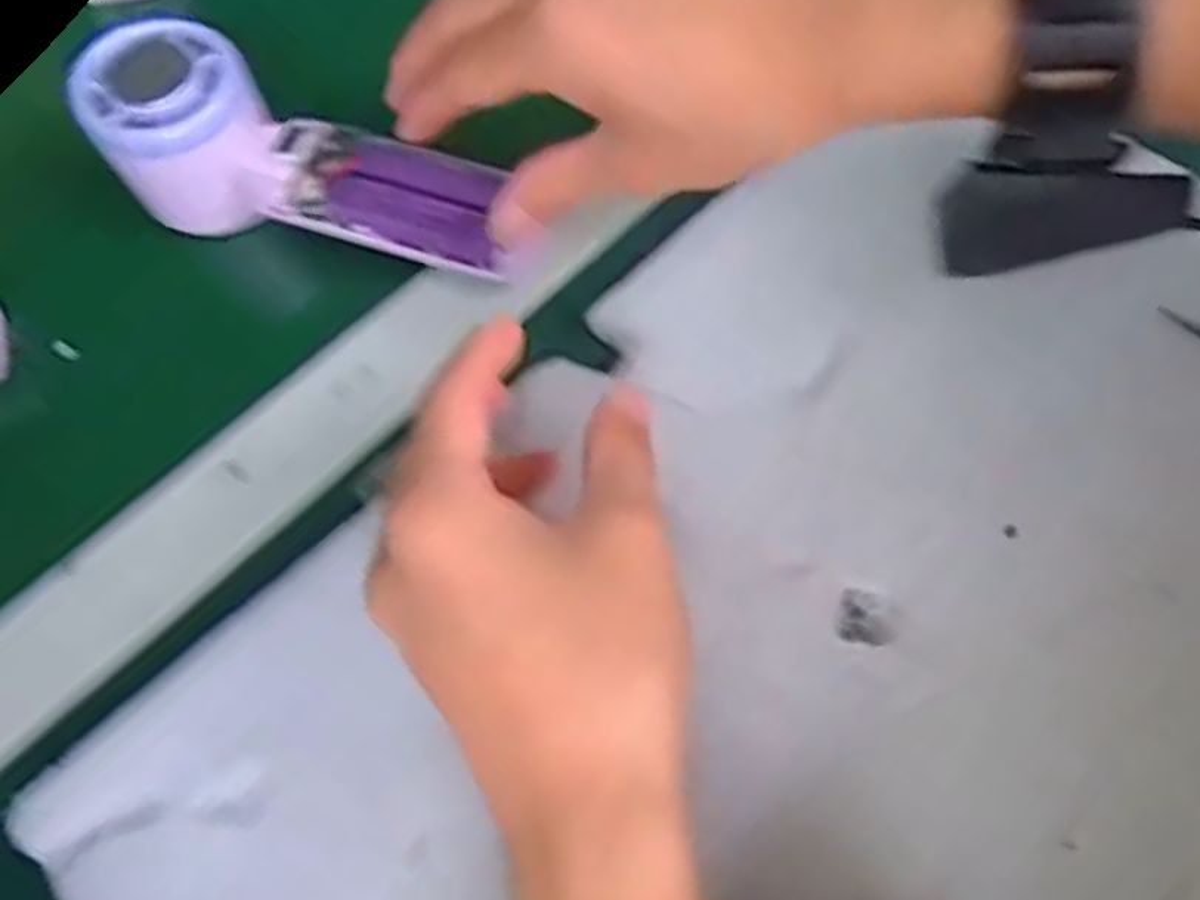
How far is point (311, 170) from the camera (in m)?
0.341
